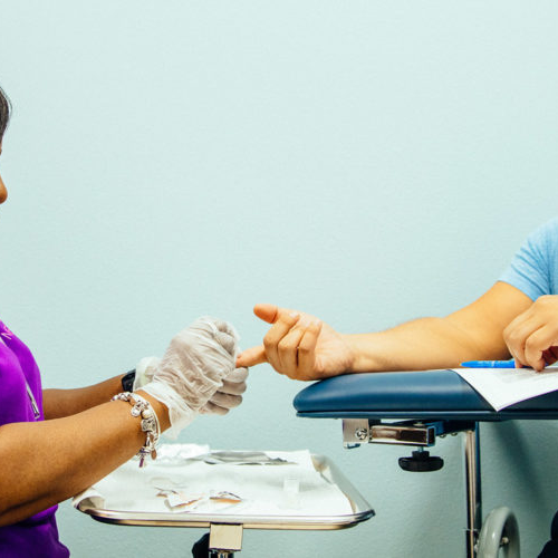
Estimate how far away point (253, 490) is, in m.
0.951
